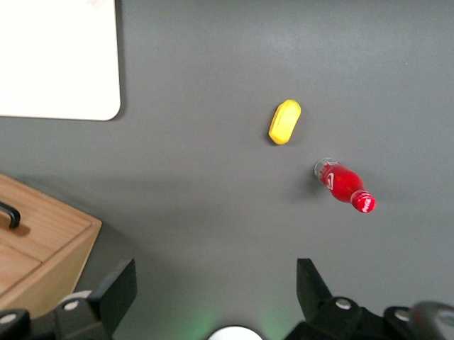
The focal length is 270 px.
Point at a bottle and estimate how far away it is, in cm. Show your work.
Location: (345, 185)
Endpoints: (336, 199), (354, 173)
Size in the image = √((354 - 336)² + (199 - 173)²) = 32 px
True size ≈ 5.1 cm
Distance from the camera = focal length × true size / size in the image = 270 × 5.1 / 32 = 43.0 cm
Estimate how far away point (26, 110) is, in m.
0.526
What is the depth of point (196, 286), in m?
0.620
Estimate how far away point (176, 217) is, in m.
0.578
